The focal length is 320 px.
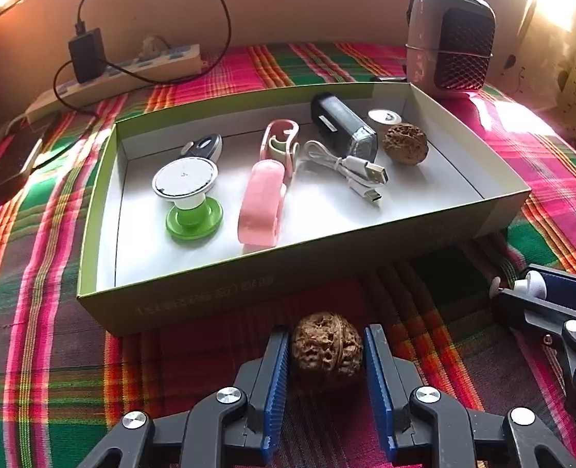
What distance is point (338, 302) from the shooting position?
5.57 inches

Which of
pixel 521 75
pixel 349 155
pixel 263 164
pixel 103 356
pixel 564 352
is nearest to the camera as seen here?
pixel 564 352

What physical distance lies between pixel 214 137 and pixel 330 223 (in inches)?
3.53

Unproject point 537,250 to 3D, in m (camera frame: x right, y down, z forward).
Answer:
(0.162, 0.008, 0.160)

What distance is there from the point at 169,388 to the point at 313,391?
60 mm

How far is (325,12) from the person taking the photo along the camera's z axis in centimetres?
42.4

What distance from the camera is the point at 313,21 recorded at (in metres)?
0.433

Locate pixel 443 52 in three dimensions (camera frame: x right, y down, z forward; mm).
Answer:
(150, -188, 255)

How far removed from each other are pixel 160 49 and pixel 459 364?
52.0 centimetres

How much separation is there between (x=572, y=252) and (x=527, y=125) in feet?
0.744

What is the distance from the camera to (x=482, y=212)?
5.72 inches

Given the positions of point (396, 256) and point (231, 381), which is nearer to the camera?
point (231, 381)

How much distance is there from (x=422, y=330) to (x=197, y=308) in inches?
3.94

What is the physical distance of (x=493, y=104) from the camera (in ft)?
1.083

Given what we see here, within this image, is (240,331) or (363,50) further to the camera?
(363,50)

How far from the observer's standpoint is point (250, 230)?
0.148 meters

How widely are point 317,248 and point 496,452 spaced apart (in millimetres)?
95

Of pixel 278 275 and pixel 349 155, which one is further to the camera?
pixel 349 155

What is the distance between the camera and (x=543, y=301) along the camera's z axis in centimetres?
10.5

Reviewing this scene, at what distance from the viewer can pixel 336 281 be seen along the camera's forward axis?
0.486ft

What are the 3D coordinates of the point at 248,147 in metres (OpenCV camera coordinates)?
(-0.029, -0.062, 0.222)

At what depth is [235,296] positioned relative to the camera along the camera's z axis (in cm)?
13.1

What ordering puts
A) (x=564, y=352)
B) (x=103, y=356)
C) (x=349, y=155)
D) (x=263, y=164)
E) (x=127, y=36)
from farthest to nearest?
(x=127, y=36) → (x=349, y=155) → (x=263, y=164) → (x=103, y=356) → (x=564, y=352)
